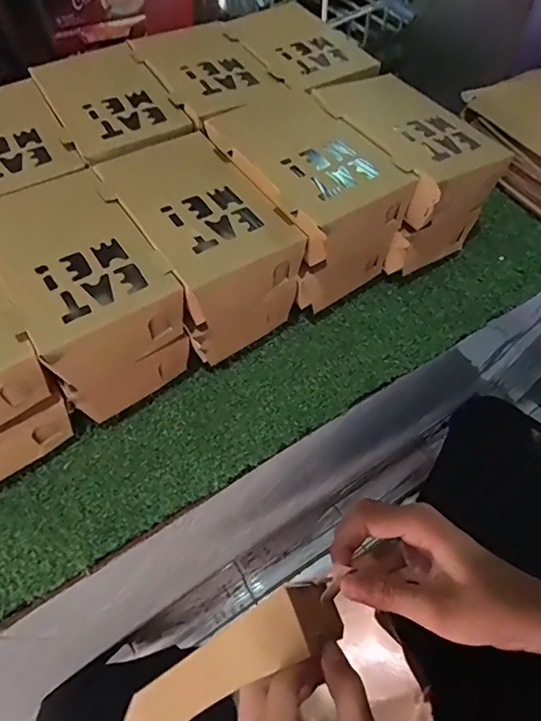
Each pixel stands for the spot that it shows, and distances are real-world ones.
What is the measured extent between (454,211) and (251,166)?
163 mm

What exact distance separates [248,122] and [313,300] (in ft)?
0.484

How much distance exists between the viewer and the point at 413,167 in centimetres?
34.4

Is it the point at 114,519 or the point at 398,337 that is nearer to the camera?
the point at 114,519

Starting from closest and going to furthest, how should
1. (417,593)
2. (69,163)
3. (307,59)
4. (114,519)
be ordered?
1. (417,593)
2. (114,519)
3. (69,163)
4. (307,59)

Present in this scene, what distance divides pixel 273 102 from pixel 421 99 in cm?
12.6

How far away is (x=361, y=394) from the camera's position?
37.1cm

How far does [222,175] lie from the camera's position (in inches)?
13.94

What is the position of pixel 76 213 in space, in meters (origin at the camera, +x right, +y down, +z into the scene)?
(-0.133, -0.101, 0.328)

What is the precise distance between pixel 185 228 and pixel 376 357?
18.1 centimetres

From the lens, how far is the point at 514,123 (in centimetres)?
47.4

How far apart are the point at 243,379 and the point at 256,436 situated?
5.0 cm

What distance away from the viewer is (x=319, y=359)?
0.387 metres

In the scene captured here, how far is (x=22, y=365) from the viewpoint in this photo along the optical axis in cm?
27.8

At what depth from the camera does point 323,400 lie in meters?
0.369

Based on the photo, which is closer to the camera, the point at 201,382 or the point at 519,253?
the point at 201,382

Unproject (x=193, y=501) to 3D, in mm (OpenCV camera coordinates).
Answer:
(-54, 98, 333)

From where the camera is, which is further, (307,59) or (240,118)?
(307,59)

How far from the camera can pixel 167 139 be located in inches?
14.90

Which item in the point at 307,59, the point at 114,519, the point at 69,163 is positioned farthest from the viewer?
the point at 307,59

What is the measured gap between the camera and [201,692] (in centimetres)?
30.5

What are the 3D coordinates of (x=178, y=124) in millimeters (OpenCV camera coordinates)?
(-74, -189, 384)

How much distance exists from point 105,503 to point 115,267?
0.161 metres
